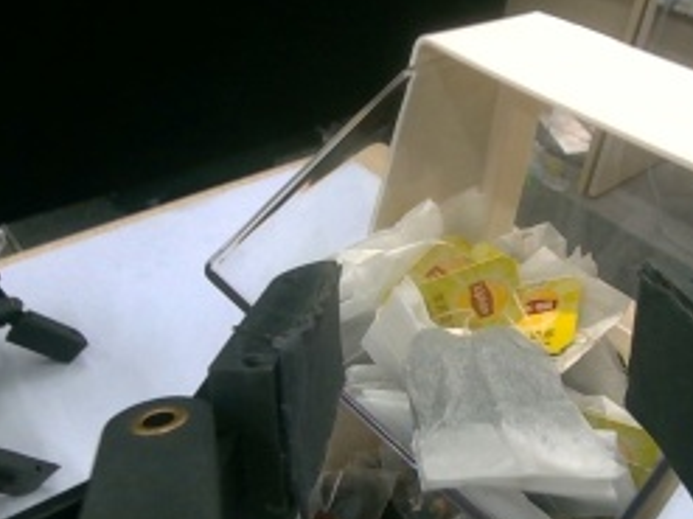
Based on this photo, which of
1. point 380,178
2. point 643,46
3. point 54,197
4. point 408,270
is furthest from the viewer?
point 643,46

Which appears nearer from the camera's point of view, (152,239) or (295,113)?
(152,239)

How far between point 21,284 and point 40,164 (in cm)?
57.5

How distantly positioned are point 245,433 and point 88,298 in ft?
1.390

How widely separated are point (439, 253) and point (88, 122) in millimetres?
922

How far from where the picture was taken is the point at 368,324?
19.0 centimetres

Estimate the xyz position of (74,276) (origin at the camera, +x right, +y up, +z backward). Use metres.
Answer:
(-0.197, -0.012, -0.479)

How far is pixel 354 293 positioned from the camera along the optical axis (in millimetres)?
189

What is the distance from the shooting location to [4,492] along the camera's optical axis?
1.091 ft

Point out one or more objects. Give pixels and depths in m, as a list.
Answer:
- white tea bag (498, 405): 0.133 m

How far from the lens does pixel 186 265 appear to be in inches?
19.38

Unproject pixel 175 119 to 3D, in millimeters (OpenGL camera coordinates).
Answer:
(-277, 232, -1055)

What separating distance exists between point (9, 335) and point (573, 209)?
0.339 m

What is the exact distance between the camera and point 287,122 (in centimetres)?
119.4

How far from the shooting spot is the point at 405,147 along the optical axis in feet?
0.716

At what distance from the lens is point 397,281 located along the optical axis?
0.182 meters

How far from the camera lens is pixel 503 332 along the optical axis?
15.5cm

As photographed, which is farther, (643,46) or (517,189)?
(643,46)
